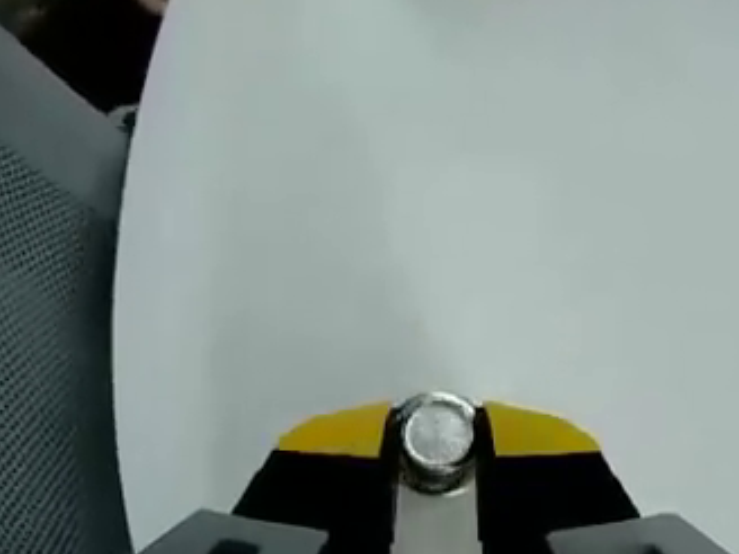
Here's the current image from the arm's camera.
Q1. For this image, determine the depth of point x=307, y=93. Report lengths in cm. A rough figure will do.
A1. about 25cm

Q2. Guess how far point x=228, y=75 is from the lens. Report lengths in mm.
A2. about 266mm

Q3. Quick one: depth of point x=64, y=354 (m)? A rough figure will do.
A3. about 0.20m

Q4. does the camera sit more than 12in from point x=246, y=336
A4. no

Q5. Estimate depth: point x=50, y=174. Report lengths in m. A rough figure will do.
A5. about 0.20m

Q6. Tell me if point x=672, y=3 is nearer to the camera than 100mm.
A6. no

